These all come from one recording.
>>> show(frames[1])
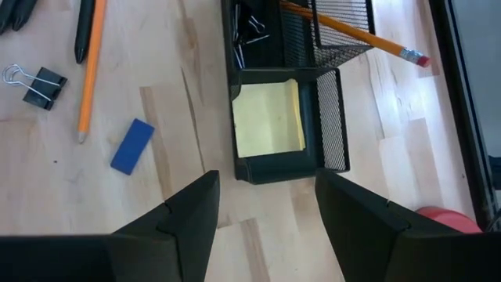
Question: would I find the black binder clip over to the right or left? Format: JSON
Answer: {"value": "left"}

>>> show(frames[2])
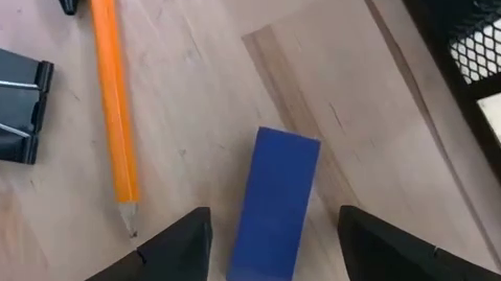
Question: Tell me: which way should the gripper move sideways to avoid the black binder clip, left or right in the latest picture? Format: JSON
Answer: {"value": "right"}

